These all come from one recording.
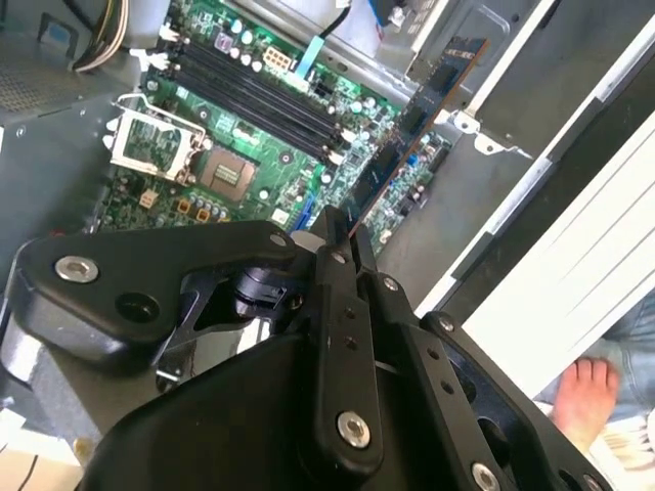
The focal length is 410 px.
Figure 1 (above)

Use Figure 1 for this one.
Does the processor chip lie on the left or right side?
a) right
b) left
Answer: b
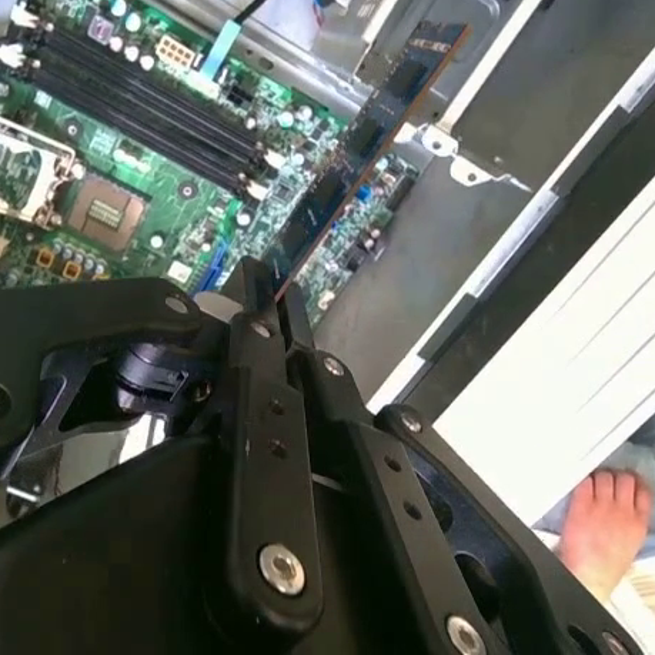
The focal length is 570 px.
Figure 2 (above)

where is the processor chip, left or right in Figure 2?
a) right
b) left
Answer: b
